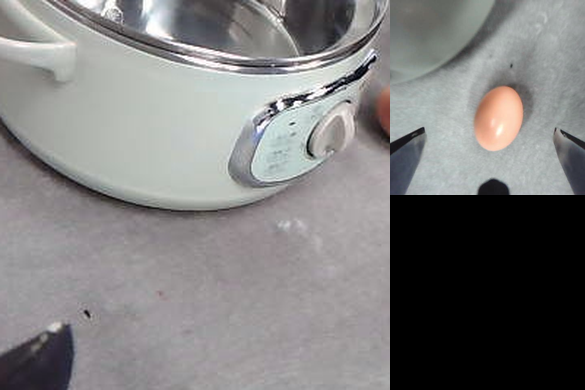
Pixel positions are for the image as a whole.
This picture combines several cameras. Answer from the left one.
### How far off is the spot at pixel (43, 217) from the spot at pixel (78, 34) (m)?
about 0.128 m

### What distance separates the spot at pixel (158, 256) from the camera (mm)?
about 417 mm

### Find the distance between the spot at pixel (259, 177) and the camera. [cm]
about 39.1 cm

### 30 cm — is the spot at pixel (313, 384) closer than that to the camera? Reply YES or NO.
NO

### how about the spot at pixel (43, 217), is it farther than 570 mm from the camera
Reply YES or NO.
NO

